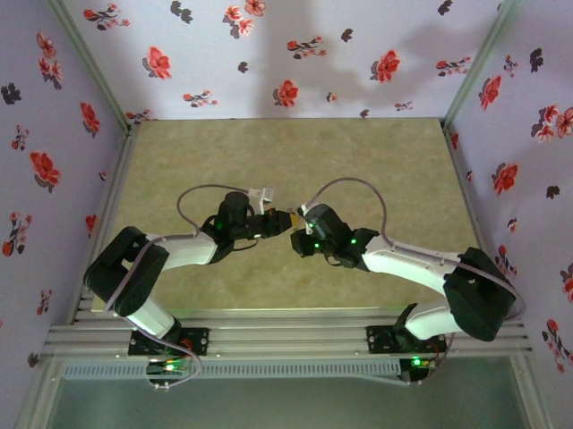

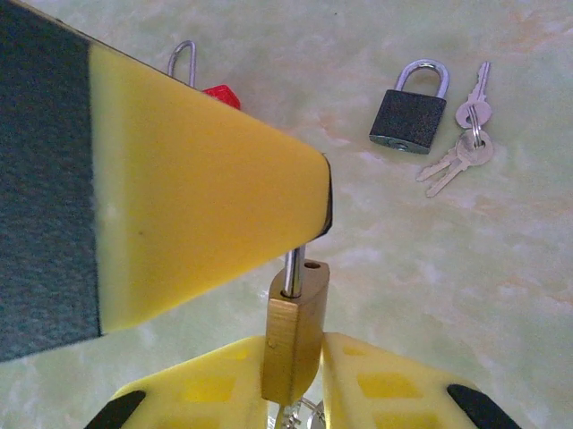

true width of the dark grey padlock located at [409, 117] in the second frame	0.032 m.
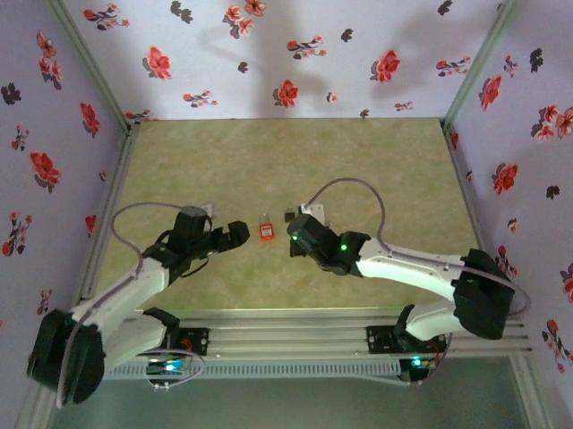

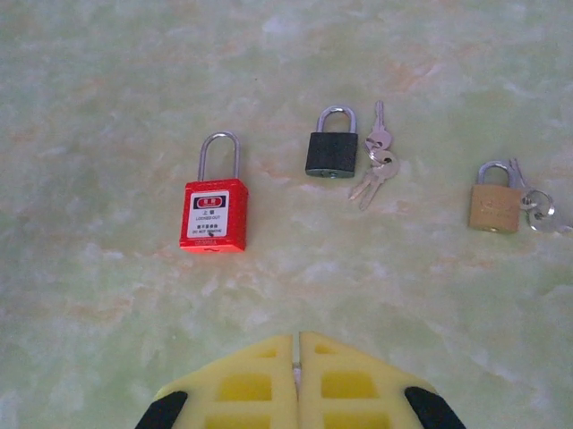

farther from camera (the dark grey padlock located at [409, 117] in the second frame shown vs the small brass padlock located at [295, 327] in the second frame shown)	The dark grey padlock.
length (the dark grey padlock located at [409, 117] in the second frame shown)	0.054 m.
